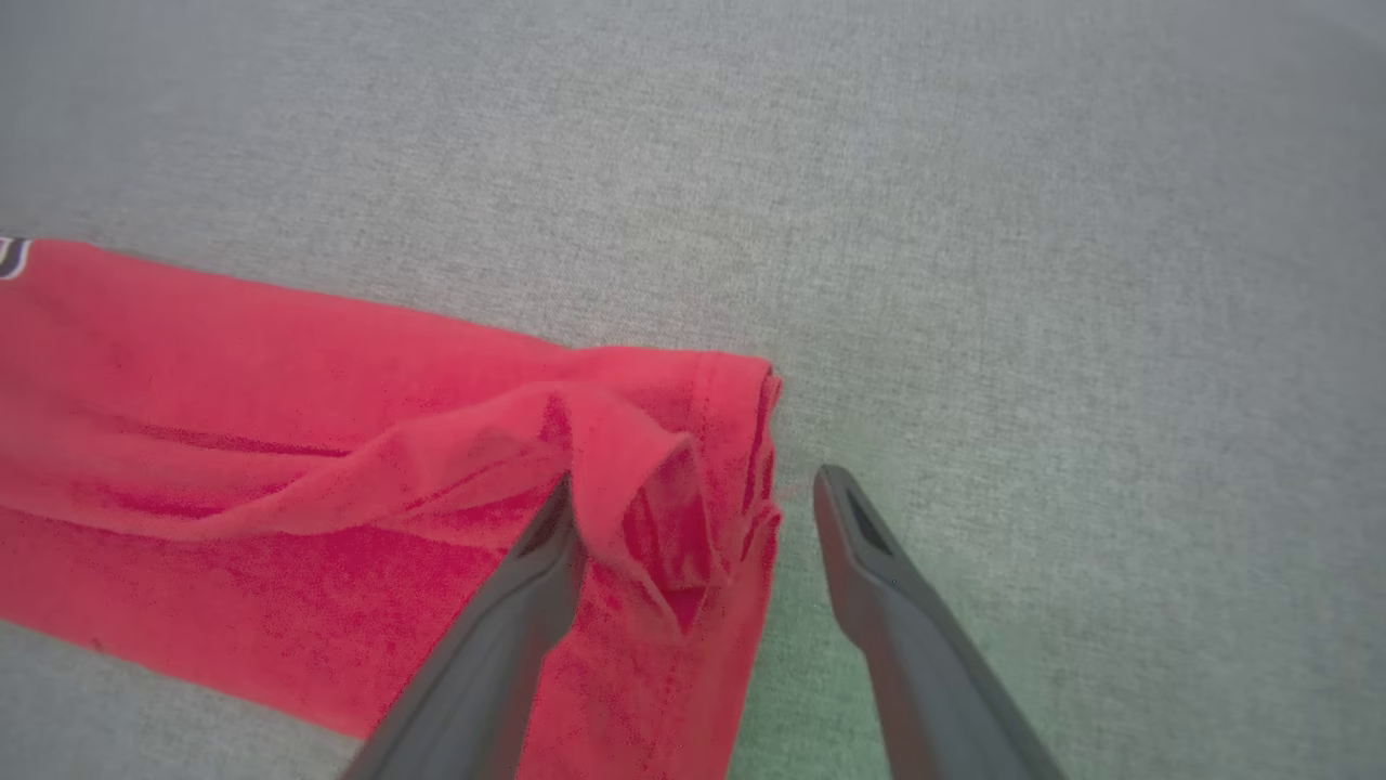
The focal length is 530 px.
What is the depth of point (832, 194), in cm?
17.2
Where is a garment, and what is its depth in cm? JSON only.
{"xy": [286, 451], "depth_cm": 14.0}
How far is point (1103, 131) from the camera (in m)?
0.19
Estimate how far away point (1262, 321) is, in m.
0.15
